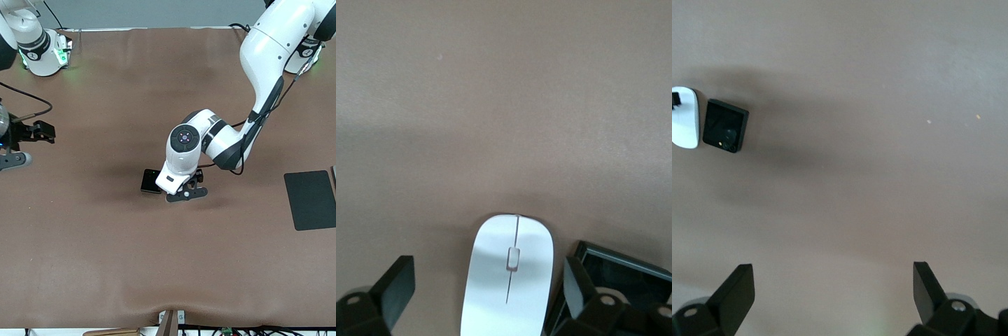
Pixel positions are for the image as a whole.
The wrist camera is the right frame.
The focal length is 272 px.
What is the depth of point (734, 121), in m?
0.486
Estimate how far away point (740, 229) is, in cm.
57.0
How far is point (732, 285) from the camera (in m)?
0.124
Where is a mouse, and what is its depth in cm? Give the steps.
Location: (683, 116)
Edge pixels: (682, 87), (682, 147)
Apparent size = 147 - 87 = 60 px
Physical size ≈ 11.2 cm
Distance = focal length · physical size / apparent size = 272 · 11.2 / 60 = 50.8 cm
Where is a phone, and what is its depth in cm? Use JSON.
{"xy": [724, 127], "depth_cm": 49.1}
